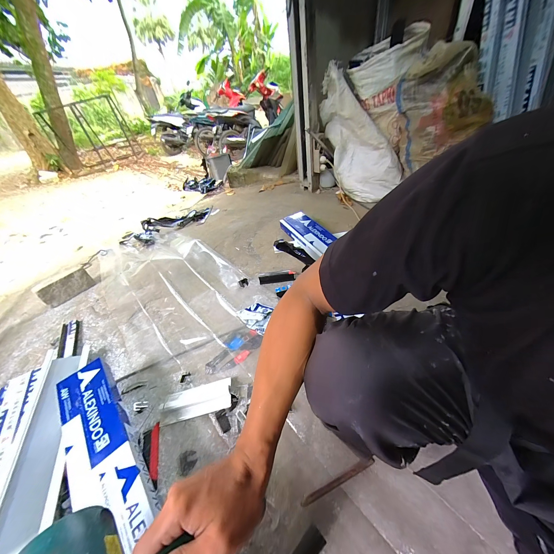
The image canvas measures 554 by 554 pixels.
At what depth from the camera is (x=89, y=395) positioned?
54.0 centimetres

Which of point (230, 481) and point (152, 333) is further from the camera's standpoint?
point (152, 333)

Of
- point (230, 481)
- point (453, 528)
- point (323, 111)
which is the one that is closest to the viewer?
point (230, 481)

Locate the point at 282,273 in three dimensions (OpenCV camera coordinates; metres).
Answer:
(0.020, -0.013, 0.911)

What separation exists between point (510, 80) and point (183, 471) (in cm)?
195.1

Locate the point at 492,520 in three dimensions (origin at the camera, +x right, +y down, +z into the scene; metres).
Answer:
(0.366, 0.414, 0.400)

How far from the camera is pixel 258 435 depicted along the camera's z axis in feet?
0.870

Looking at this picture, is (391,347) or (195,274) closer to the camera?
(391,347)

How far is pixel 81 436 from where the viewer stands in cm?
47.6

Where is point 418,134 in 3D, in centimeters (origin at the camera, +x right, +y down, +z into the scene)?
(64.5, -64.8, 107.0)

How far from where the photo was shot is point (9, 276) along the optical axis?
1.829 metres

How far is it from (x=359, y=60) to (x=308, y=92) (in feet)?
0.879

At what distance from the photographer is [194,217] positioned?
170.3cm

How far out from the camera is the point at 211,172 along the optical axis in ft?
8.583

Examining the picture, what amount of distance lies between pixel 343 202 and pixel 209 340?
43.31 inches

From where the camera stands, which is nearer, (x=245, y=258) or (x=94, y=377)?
(x=94, y=377)

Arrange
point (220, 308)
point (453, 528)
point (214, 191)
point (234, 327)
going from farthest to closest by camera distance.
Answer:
1. point (214, 191)
2. point (220, 308)
3. point (234, 327)
4. point (453, 528)

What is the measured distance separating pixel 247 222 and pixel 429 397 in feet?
4.016

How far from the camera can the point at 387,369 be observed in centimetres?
23.6

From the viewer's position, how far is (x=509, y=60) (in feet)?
3.536

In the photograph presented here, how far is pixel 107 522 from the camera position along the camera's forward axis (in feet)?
0.966

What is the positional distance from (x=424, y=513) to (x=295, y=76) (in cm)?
150.5

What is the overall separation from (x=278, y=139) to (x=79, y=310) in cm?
173.3
